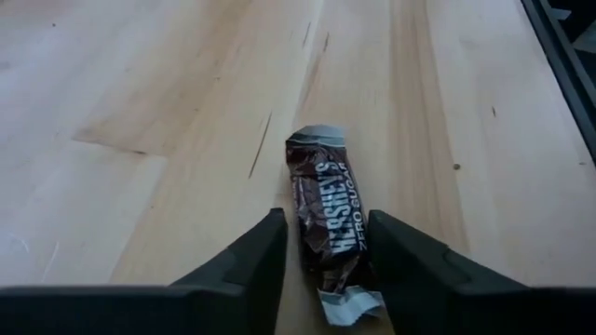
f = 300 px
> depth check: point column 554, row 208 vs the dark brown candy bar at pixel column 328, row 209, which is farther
In terms of distance to the camera, between point column 554, row 208 and the dark brown candy bar at pixel column 328, row 209 the larger belongs to point column 554, row 208.
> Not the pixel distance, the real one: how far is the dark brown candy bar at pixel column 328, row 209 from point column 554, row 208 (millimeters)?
The distance separating the dark brown candy bar at pixel column 328, row 209 and point column 554, row 208 is roughly 92 millimeters.
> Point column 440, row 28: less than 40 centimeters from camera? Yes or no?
yes
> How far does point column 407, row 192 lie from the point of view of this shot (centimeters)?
The camera sees point column 407, row 192 at a depth of 11.4 centimeters.
